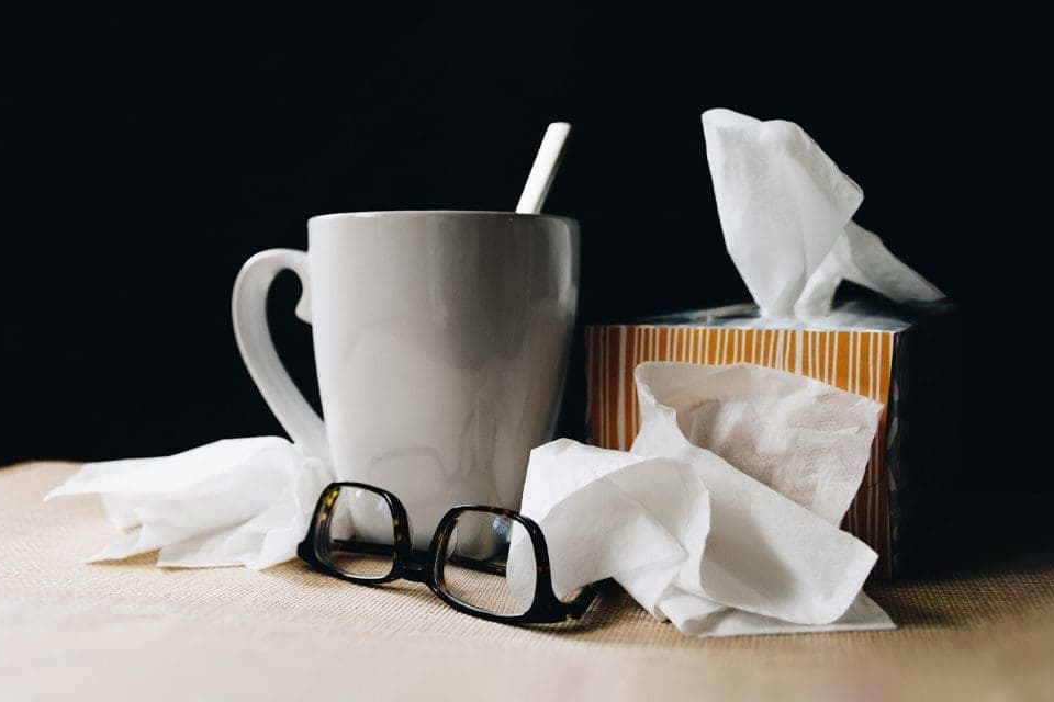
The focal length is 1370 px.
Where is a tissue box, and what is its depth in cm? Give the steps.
Position in the image: (828, 355)
Endpoints: (585, 333), (954, 426)
Size in pixels = √((954 − 585)² + (426 − 333)²) = 381 px
Real size ≈ 14.0 cm
Depth = focal length × real size / size in pixels = 1370 × 14.0 / 381 = 50.3 cm
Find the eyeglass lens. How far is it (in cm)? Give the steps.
Position in the image: (358, 534)
Endpoints: (356, 487), (363, 577)
Size in pixels = √((363 − 356)² + (577 − 487)²) = 90 px
Real size ≈ 3.6 cm
Depth = focal length × real size / size in pixels = 1370 × 3.6 / 90 = 54.8 cm
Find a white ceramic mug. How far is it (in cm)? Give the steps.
Position in the image: (423, 349)
Endpoints: (237, 337), (567, 357)
Size in pixels = √((567 − 237)² + (357 − 337)²) = 331 px
Real size ≈ 12.4 cm
Depth = focal length × real size / size in pixels = 1370 × 12.4 / 331 = 51.3 cm
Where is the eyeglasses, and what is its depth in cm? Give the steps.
Position in the image: (453, 557)
Endpoints: (313, 521), (594, 597)
Size in pixels = √((594 − 313)² + (597 − 521)²) = 291 px
Real size ≈ 11.0 cm
Depth = focal length × real size / size in pixels = 1370 × 11.0 / 291 = 51.8 cm
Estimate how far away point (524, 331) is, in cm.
51.4
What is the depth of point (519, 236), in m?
0.506
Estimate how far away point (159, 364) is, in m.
0.746
